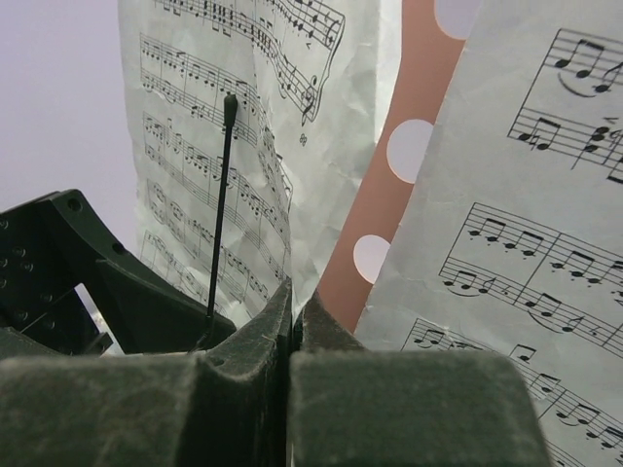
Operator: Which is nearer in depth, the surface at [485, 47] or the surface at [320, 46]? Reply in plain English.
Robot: The surface at [485, 47] is closer to the camera.
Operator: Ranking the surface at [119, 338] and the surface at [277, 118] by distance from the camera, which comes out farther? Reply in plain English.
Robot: The surface at [119, 338] is the farther one.
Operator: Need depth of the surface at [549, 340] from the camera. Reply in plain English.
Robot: Maybe 10.1 centimetres.
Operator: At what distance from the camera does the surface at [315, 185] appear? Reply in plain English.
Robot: 10.9 centimetres from the camera.
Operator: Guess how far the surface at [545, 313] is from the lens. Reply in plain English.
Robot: I'd say 9.9 centimetres.
